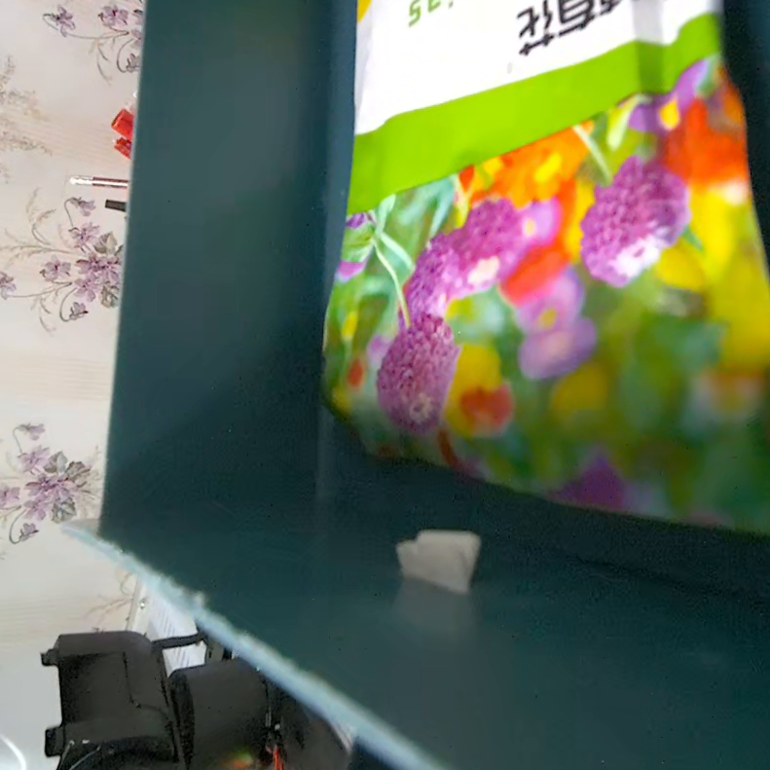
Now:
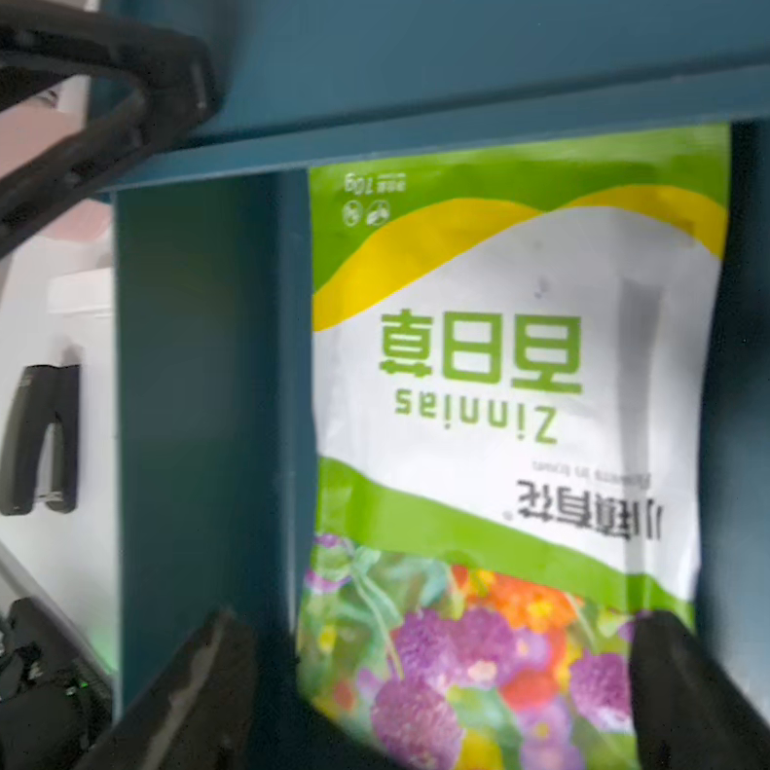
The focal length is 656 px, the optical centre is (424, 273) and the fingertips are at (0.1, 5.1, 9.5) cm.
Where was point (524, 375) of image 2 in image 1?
out of view
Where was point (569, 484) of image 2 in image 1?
out of view
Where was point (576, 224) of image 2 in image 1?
out of view
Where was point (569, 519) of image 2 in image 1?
[573, 25]
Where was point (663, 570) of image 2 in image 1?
[682, 16]
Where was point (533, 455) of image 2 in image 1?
out of view
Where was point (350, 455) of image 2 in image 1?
[374, 112]
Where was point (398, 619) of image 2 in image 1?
[410, 267]
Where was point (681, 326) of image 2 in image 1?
out of view
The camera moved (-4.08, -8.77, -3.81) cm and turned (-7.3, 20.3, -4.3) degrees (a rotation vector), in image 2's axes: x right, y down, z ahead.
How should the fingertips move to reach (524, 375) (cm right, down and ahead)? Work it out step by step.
Match in image 1: out of view, so can't triangulate
Depth by eye ≈ 15.9 cm
Right of the camera ≈ 2.4 cm
Down from the camera ≈ 2.3 cm
Offset = (right, down, depth) − fingertips = (2.4, 2.3, 15.9) − (0.1, 5.1, 9.5) = (2.3, -2.8, 6.4) cm
Between the fingers? no
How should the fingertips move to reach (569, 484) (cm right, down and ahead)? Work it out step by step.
Match in image 1: out of view, so can't triangulate
Depth by eye ≈ 15.3 cm
Right of the camera ≈ 3.4 cm
Down from the camera ≈ 4.6 cm
Offset = (right, down, depth) − fingertips = (3.4, 4.6, 15.3) − (0.1, 5.1, 9.5) = (3.3, -0.5, 5.8) cm
Between the fingers? no
